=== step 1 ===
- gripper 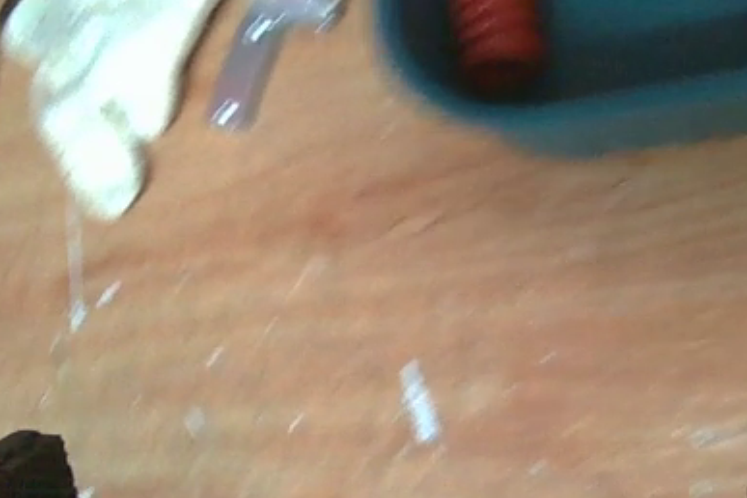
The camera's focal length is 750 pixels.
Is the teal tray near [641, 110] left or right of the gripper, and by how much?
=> 5.8cm to the right.
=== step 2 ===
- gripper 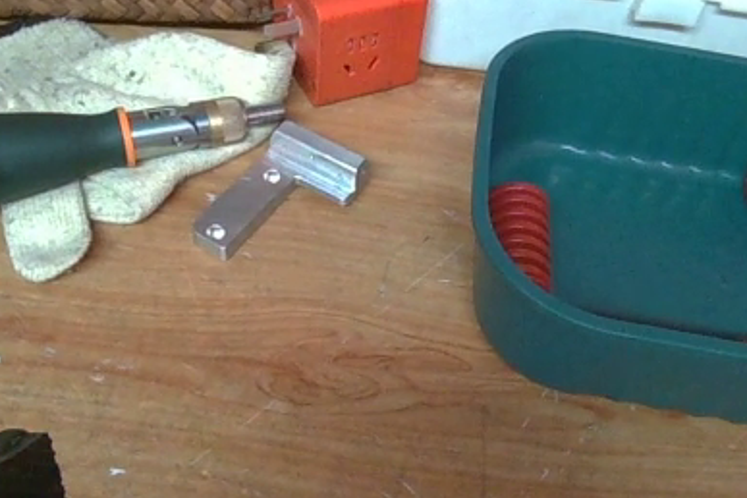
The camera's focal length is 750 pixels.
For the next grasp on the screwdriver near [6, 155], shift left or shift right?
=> Left.
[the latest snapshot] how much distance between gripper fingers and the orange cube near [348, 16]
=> 28.1cm.
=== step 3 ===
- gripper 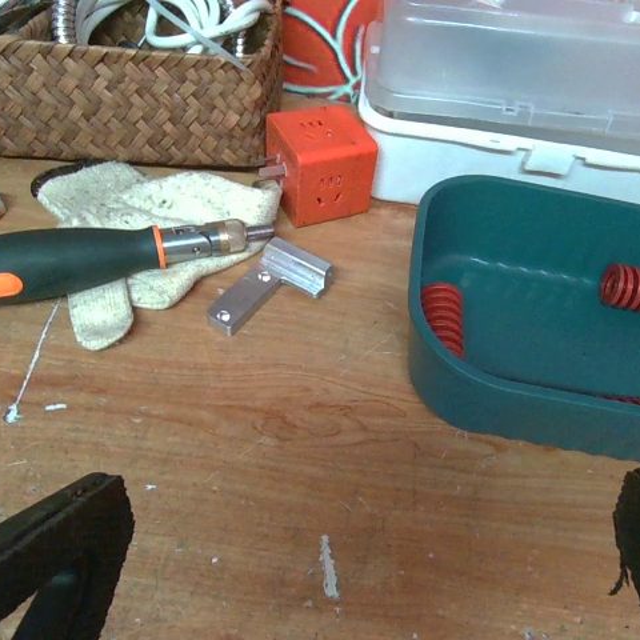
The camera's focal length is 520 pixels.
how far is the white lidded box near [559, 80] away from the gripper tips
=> 32.1cm.
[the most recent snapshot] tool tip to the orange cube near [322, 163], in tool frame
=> 3.6cm to the left, then 1.0cm up, then 27.3cm forward.
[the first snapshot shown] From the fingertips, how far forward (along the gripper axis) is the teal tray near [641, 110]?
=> 11.5cm.
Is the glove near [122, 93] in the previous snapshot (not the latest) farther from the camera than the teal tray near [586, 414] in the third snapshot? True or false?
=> True.
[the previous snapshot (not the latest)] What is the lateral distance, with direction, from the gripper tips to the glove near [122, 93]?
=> 14.0cm to the left.
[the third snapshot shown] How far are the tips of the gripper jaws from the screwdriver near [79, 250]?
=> 25.6cm.
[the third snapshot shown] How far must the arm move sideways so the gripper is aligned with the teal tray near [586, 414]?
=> 9.7cm to the right.
